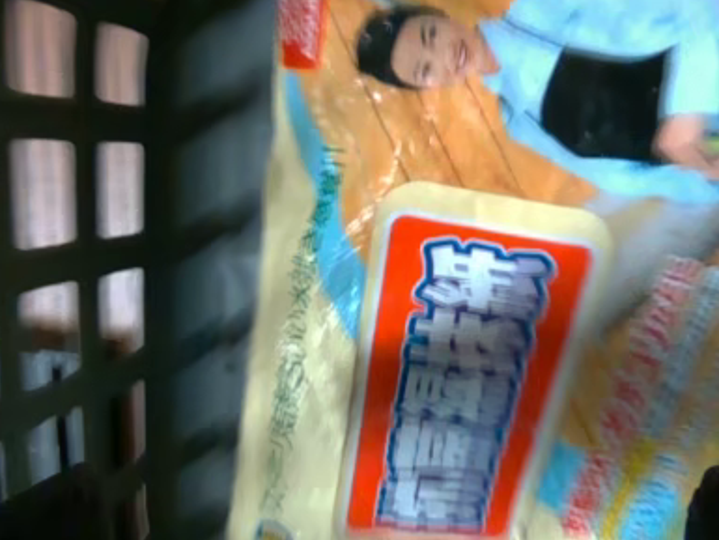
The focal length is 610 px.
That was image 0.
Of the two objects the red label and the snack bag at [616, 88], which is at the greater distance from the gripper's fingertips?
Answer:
The snack bag
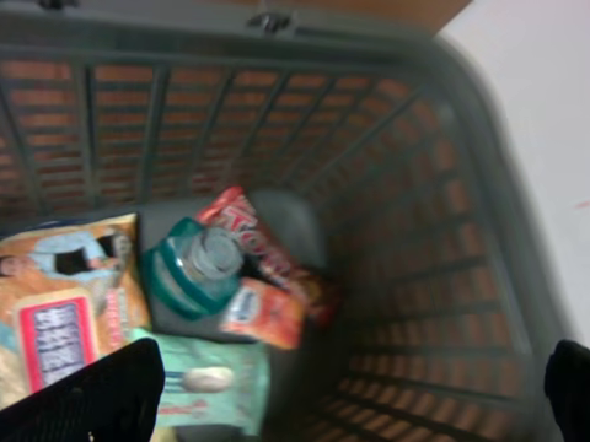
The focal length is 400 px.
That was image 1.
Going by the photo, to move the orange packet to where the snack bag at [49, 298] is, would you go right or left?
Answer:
Left
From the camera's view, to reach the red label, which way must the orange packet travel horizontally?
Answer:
Left
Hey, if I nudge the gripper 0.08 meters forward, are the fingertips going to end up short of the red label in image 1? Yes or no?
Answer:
Yes
